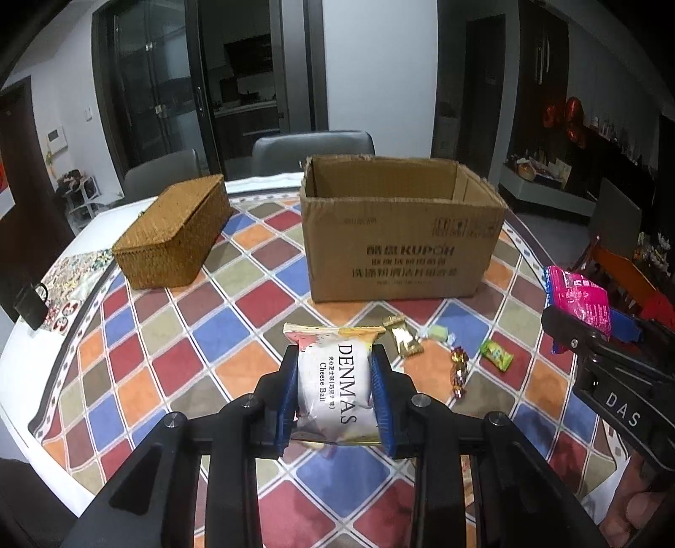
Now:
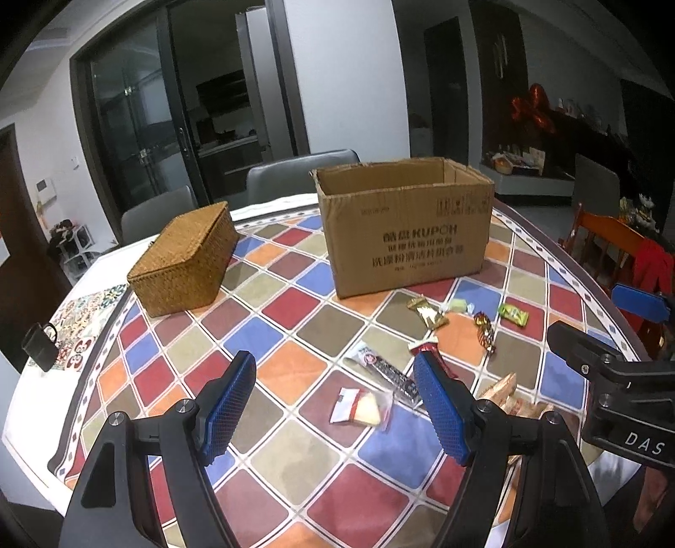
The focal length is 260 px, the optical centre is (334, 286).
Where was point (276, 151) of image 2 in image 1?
[293, 120]
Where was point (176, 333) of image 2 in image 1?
[153, 311]
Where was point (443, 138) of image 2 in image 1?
[468, 132]
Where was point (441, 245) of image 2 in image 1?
[432, 266]
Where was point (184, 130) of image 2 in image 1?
[202, 89]
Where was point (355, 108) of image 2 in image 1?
[381, 87]
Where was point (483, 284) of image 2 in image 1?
[473, 311]
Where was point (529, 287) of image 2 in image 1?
[522, 324]
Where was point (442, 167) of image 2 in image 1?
[455, 172]
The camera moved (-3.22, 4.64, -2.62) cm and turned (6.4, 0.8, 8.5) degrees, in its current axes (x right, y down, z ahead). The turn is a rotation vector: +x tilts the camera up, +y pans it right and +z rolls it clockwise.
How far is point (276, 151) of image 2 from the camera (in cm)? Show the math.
In image 1: (293, 120)
Lens distortion: too large to triangulate
Depth ~ 147.1 cm
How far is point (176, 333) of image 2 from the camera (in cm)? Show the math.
In image 1: (153, 311)
Lens distortion: too large to triangulate
Depth ~ 35.9 cm
